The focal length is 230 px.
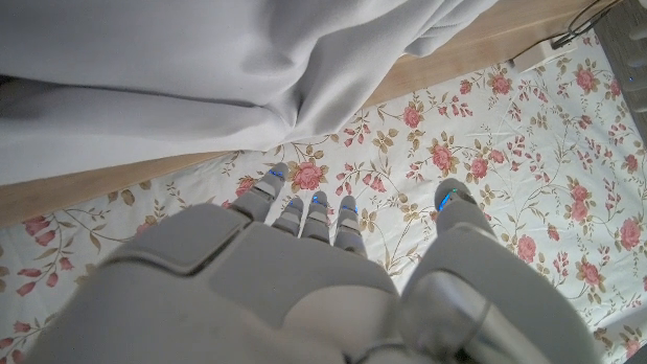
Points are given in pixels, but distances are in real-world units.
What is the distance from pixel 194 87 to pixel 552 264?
2.806 feet

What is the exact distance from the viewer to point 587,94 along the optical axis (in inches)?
27.75

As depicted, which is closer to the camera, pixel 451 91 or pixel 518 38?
pixel 518 38

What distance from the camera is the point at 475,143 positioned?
0.588 meters

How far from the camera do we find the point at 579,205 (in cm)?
63.1

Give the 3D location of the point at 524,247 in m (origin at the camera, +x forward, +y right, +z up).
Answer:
(0.578, 0.518, -0.156)

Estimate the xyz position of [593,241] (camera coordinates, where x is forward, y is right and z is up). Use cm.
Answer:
(62.2, 75.4, -15.3)

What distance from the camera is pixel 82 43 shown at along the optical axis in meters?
0.145

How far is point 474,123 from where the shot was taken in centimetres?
59.6

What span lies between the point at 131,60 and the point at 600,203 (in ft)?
3.483

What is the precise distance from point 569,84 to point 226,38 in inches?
38.96

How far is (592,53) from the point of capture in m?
0.718

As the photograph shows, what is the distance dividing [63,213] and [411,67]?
2.085 feet

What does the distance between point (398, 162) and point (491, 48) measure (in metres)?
0.288

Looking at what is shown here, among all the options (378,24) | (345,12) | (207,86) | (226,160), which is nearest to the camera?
(345,12)

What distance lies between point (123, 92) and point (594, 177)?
1.063 metres

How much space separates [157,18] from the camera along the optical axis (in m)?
0.149

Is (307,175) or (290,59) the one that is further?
(307,175)

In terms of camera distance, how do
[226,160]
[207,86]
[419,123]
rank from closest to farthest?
[207,86] < [226,160] < [419,123]

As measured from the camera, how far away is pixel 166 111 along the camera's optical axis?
0.199 meters

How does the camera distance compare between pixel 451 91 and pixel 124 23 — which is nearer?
pixel 124 23

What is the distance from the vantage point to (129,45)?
158 millimetres

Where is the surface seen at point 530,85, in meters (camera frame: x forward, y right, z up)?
(0.662, 0.601, 0.258)
